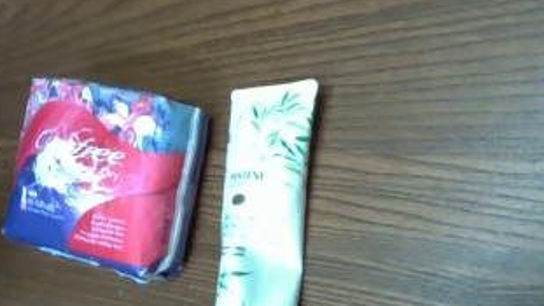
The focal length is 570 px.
<question>Is point [471, 128] at less than 100 millimetres from the camera?</question>
<answer>No</answer>
<question>between point [144, 2] and point [301, 292] which is further from camera
Tell me briefly.</question>
<answer>Comparing point [144, 2] with point [301, 292], the object at greater depth is point [144, 2].</answer>
<question>Work out which of point [333, 284] and point [13, 83] is closer to the camera. Tell me briefly.</question>
<answer>Out of point [333, 284] and point [13, 83], closest to the camera is point [333, 284].</answer>
<question>Please tell me the depth of point [7, 123] as seen from the camera. Tell me briefly.</question>
<answer>Looking through the camera, point [7, 123] is about 539 millimetres away.</answer>
<question>Let me know the depth of point [490, 137]. Tell me briefly.</question>
<answer>Relative to the camera, point [490, 137] sits at a depth of 338 millimetres.</answer>
